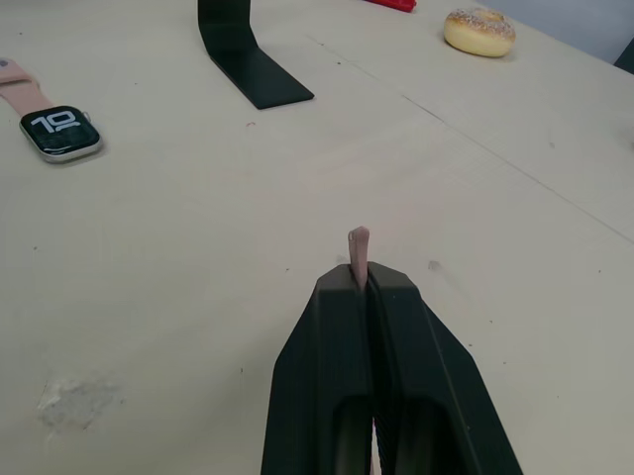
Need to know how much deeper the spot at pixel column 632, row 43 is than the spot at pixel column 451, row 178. The extra depth of the spot at pixel column 632, row 43 over the spot at pixel column 451, row 178 is 0.334 meters.
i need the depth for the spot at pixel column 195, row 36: From the viewpoint of this photo, the spot at pixel column 195, row 36 is 0.367 meters away.
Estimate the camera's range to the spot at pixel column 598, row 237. The picture puts the spot at pixel column 598, row 237 at a depth of 0.269 meters.
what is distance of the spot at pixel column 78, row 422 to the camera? As far as I can tell, the spot at pixel column 78, row 422 is 0.139 meters from the camera.
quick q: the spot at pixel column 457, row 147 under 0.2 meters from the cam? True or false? False.
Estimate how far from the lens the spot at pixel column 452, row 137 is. From the viewpoint of this photo, the spot at pixel column 452, row 137 is 0.324 meters away.
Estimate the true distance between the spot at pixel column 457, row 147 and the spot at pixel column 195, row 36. Measured in 3D, the distance from the spot at pixel column 457, row 147 to the spot at pixel column 195, row 36 is 0.263 meters.
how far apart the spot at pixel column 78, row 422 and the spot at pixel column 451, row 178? The distance from the spot at pixel column 78, row 422 to the spot at pixel column 451, row 178 is 0.258 meters.
